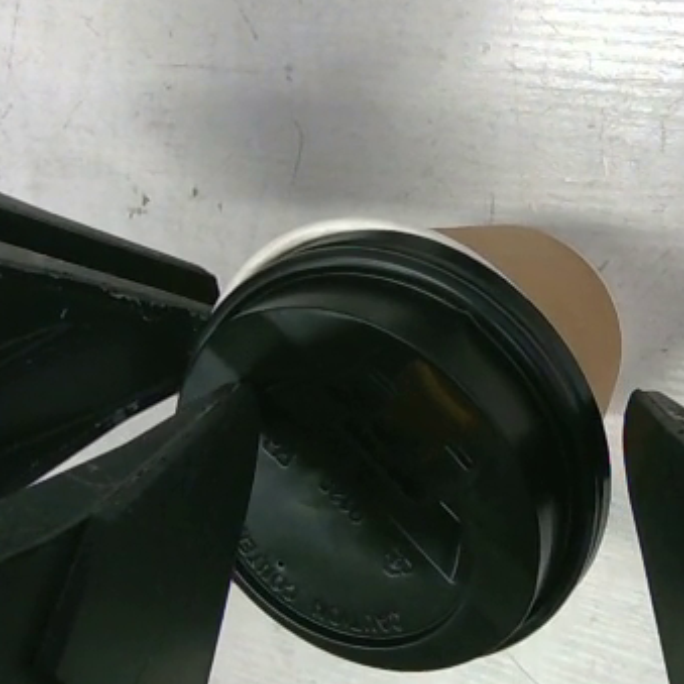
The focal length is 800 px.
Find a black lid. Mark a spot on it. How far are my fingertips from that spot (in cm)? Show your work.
Where the fingertips would meet: pixel (438, 408), depth ≈ 14.9 cm
Black lid: pixel (432, 487), depth ≈ 13.5 cm
Forward = object depth - fingertip depth = 13.5 - 14.9 = -1.4 cm
Right of the fingertips ≈ -0.1 cm
Down from the fingertips ≈ 1.2 cm
Distance = √(forward² + right² + down²) = √((-1.4)² + (-0.1)² + 1.2²) = 1.8 cm
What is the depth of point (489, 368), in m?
0.130
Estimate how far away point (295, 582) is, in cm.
15.5
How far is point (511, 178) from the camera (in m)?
0.229
